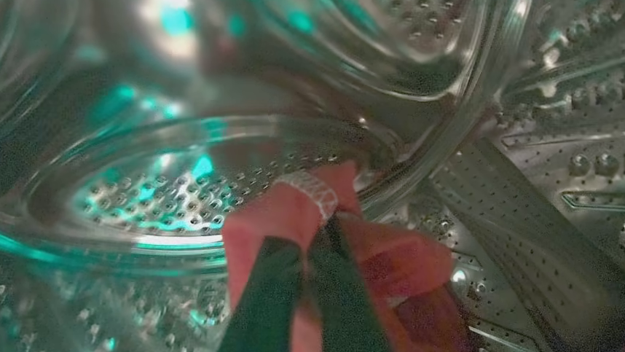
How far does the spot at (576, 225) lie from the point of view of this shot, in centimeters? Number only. 21.7
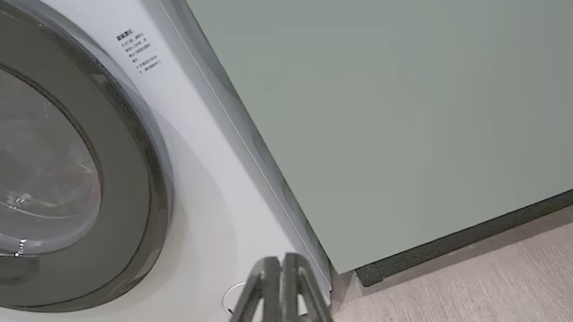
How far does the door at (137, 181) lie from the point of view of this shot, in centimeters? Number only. 54.6
